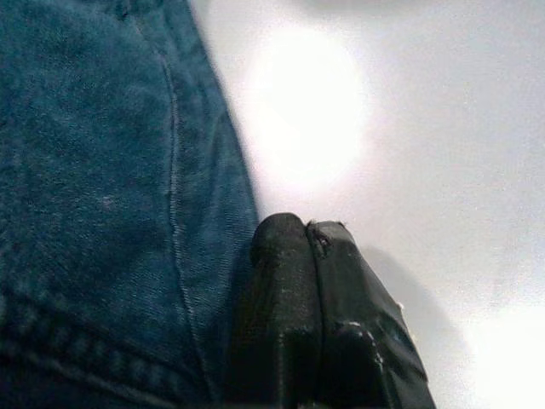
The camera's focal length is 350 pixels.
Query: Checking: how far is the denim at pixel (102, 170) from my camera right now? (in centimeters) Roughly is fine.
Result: around 9 centimeters
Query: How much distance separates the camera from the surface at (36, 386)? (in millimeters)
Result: around 68 millimeters
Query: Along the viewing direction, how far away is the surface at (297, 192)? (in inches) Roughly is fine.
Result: around 5 inches
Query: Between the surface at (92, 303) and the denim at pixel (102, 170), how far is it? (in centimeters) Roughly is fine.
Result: around 3 centimeters
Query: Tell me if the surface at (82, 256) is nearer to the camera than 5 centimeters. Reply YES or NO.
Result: NO
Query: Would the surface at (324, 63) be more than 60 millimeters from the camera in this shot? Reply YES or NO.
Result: YES
